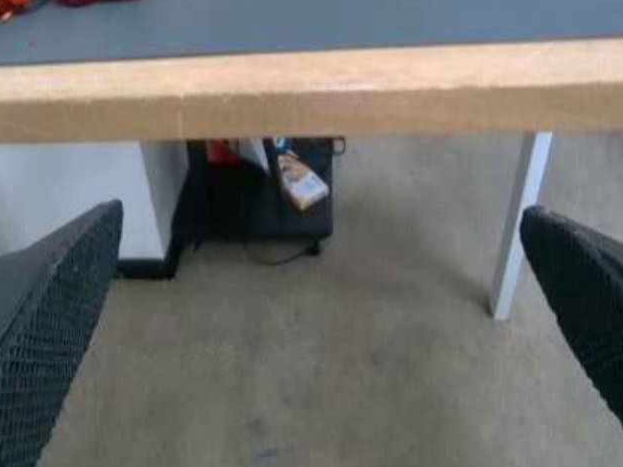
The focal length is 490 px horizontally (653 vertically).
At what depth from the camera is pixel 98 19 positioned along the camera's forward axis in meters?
0.302

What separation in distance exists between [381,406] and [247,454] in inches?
10.68

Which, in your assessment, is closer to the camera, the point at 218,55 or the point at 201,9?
the point at 218,55

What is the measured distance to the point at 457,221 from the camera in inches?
51.46

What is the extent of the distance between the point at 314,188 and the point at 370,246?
0.183 meters

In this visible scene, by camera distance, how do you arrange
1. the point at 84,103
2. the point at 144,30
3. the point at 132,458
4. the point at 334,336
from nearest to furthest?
the point at 84,103, the point at 144,30, the point at 132,458, the point at 334,336

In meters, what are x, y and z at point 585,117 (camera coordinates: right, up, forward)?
(0.123, 0.040, 0.223)

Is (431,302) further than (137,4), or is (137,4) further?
(431,302)

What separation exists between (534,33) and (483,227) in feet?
3.633

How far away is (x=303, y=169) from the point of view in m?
1.306

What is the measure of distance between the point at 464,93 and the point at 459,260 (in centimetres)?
104.4

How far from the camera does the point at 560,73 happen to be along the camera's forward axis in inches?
8.63

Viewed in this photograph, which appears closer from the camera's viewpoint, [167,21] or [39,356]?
[39,356]

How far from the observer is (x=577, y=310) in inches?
4.17

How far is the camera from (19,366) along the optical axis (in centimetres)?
7.1

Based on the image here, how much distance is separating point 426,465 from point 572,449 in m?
0.258

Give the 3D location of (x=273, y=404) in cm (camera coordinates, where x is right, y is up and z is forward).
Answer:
(-7.8, -25.7, 98.1)

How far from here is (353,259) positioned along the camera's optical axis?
1227mm

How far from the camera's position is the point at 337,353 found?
1.058 metres

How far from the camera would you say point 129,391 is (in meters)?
1.005

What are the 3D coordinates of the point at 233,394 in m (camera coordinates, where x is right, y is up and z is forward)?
(-0.162, -0.248, 0.999)

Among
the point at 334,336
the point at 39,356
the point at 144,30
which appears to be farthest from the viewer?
the point at 334,336

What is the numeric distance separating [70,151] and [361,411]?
0.752 metres
